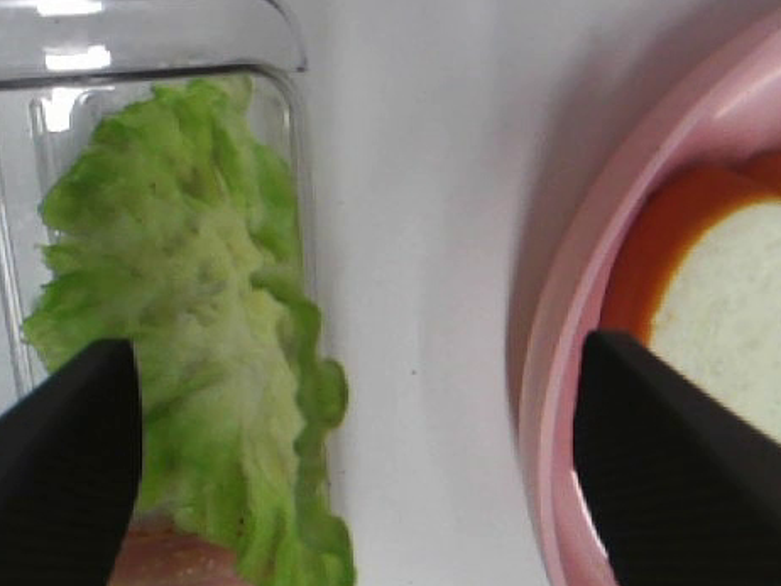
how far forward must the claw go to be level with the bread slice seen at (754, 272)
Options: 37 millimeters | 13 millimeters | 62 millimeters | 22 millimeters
62 millimeters
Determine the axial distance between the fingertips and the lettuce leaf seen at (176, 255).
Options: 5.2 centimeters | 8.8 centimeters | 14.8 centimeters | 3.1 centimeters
5.2 centimeters
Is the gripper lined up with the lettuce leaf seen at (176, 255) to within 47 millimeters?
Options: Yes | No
Yes
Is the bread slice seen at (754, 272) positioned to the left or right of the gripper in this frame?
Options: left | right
right
